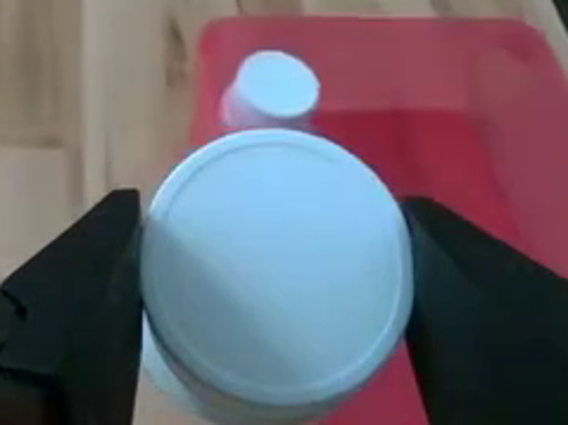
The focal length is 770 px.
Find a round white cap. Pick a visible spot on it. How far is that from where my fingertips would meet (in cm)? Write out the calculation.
Where the fingertips would meet: pixel (283, 238), depth ~ 11.0 cm
Round white cap: pixel (279, 252), depth ~ 9.6 cm
Ahead = object depth - fingertip depth = 9.6 - 11.0 = -1.4 cm
Right of the fingertips ~ -0.2 cm
Down from the fingertips ~ 0.0 cm
Distance = sqrt(ahead**2 + right**2 + down**2) = sqrt((-1.4)**2 + (-0.2)**2 + 0.0**2) = 1.4 cm
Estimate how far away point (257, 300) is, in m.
0.094
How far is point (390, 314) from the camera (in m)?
0.094
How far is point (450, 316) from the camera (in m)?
0.087
